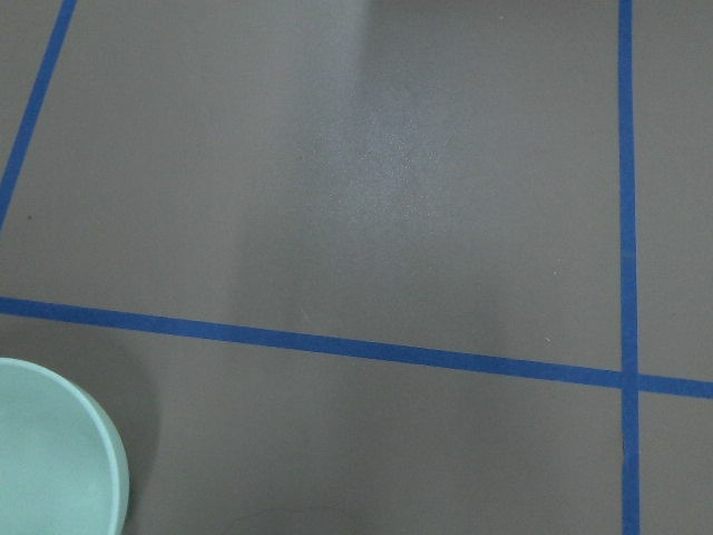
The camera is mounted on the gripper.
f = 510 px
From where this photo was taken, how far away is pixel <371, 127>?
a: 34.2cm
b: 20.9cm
a

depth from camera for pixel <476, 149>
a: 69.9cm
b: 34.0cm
b

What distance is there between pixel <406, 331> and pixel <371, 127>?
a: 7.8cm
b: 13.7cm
b

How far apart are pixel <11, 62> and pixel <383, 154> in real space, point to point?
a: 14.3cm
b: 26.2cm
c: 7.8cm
b

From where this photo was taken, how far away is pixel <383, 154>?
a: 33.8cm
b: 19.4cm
a

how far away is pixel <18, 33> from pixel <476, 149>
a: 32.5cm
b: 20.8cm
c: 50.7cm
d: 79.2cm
a

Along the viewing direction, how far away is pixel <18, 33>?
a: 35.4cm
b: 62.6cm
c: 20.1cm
a

